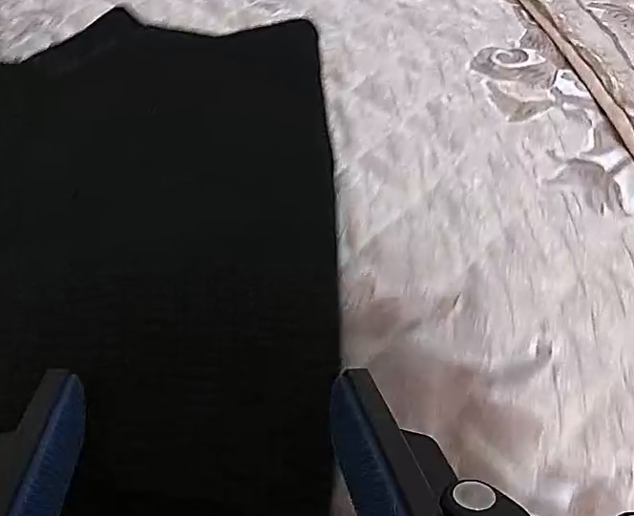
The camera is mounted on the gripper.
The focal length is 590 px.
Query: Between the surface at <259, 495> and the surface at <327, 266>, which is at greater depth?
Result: surface at <327, 266>
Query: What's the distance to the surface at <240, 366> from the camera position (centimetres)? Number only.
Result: 15.5
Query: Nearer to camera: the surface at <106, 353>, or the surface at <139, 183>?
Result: surface at <106, 353>
